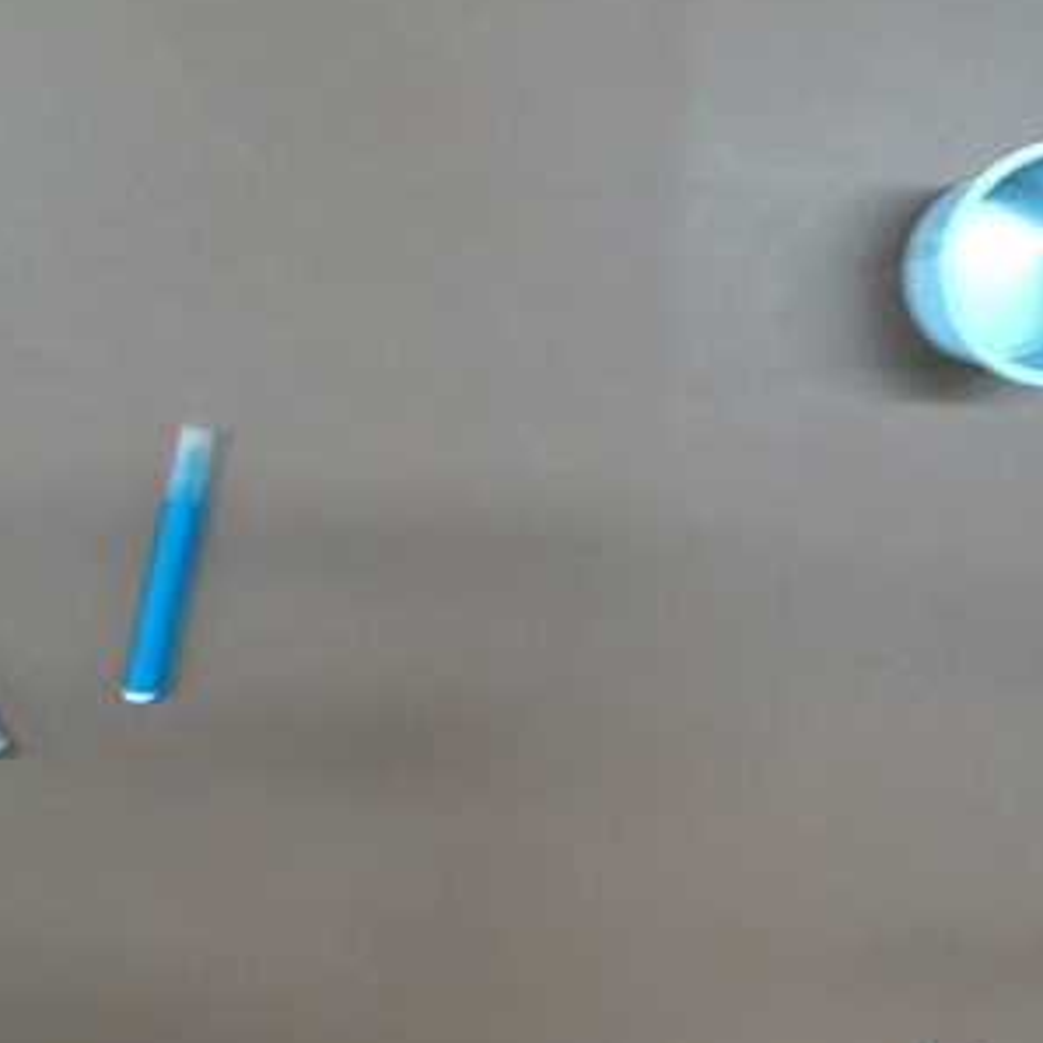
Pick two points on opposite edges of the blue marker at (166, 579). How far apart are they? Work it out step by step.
True size ≈ 13.0 cm
Edge pixels: (140, 700), (200, 427)
Apparent size = sqrt((200 - 140)^2 + (700 - 427)^2) = 280 px
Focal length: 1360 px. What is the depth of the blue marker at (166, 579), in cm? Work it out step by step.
Depth = focal length * true size / apparent size = 1360 * 13.0 / 280 = 63.1 cm
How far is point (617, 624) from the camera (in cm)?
62.5
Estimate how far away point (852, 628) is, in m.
0.620
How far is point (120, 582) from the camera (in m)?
0.631
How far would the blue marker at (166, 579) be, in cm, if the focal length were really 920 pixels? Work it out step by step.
Depth = focal length * true size / apparent size = 920 * 13.0 / 280 = 42.7 cm
